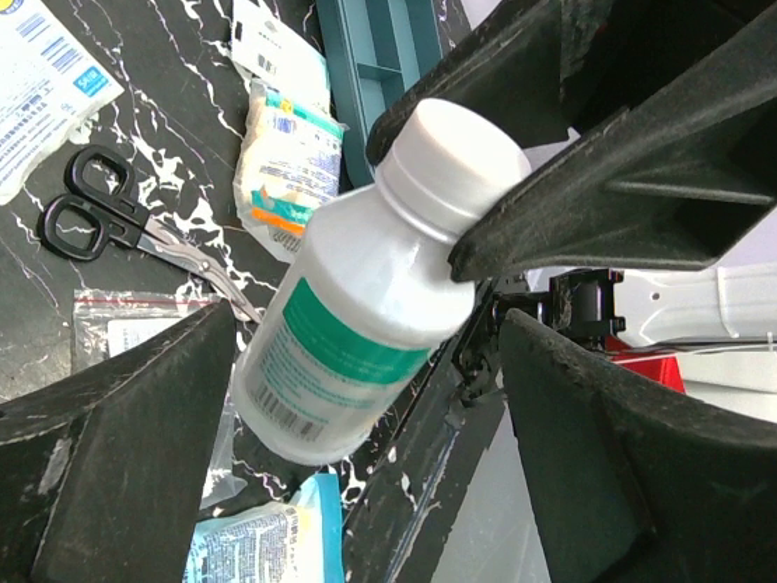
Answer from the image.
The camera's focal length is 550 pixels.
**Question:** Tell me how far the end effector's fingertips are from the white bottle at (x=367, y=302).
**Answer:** around 34 mm

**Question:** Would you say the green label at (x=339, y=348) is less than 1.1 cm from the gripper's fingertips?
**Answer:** nope

